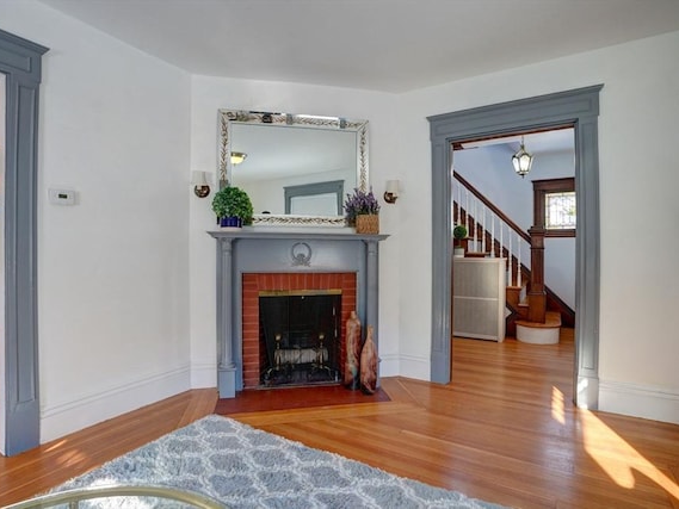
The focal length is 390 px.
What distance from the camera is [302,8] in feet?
7.36

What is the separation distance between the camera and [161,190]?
2.93 meters

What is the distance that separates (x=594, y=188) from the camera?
2.68 metres

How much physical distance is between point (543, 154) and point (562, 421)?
15.7ft

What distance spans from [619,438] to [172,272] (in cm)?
316

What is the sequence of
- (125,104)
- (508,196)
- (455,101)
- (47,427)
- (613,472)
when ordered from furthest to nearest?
1. (508,196)
2. (455,101)
3. (125,104)
4. (47,427)
5. (613,472)

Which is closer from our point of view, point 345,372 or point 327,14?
point 327,14

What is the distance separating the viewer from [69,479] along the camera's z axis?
6.17 ft

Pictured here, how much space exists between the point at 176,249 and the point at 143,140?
82 cm

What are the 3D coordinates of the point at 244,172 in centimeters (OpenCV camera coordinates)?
(-76, -66, 314)

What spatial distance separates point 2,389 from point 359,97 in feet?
10.2

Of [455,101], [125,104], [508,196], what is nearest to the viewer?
[125,104]

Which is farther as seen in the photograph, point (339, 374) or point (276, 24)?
point (339, 374)

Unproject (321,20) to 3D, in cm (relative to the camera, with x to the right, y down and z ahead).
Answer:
(-11, -142, 236)

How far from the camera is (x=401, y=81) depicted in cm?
317

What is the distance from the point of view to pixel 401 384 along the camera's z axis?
10.6ft

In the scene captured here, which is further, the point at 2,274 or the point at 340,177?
the point at 340,177

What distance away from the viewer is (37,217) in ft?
7.32

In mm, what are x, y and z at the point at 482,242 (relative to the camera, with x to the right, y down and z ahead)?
(2094, -174, 5622)

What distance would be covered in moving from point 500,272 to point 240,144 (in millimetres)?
3359

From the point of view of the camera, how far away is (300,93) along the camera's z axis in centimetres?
325

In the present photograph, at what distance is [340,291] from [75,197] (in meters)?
1.94

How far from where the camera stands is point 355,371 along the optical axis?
310 cm
